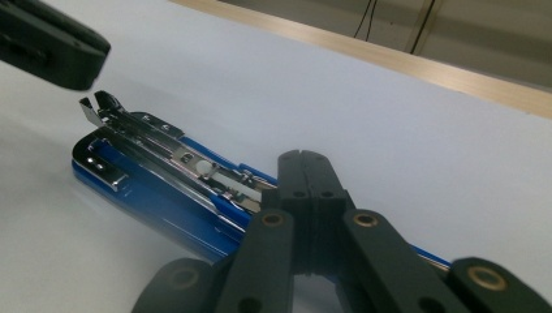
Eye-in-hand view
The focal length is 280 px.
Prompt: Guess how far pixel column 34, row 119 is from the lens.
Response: 204mm

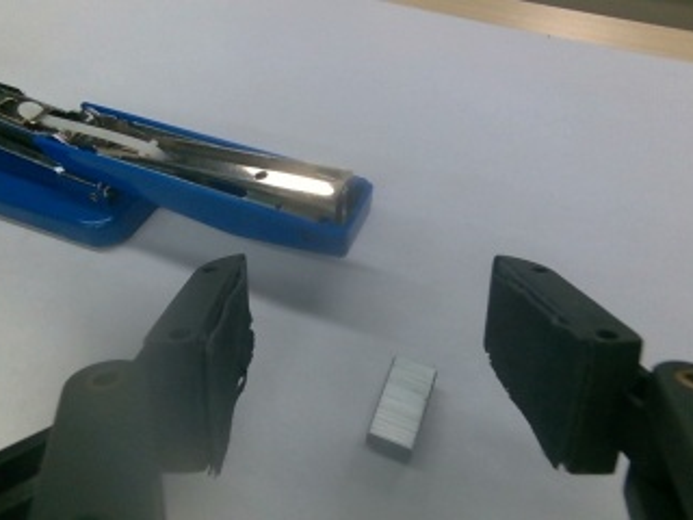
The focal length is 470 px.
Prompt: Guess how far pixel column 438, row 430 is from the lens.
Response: 130mm

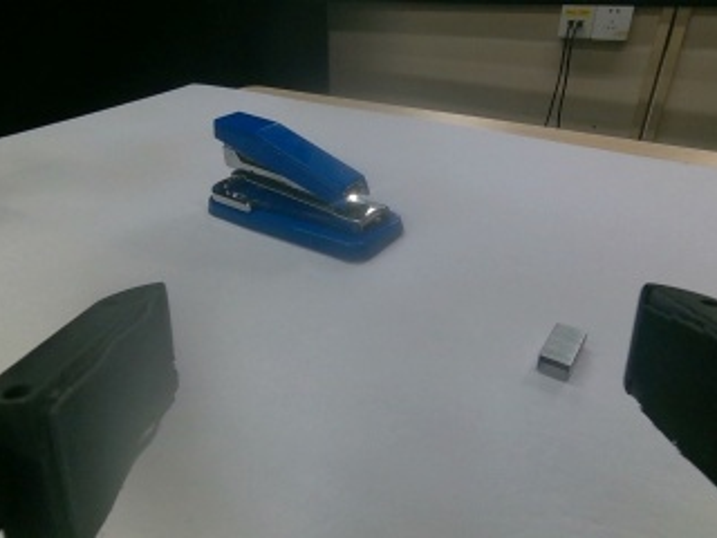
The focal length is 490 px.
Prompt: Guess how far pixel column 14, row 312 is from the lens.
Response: 249mm

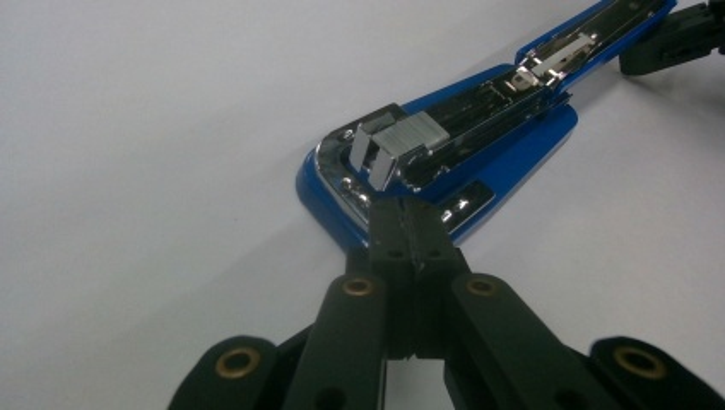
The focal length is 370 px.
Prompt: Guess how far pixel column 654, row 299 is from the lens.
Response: 140mm

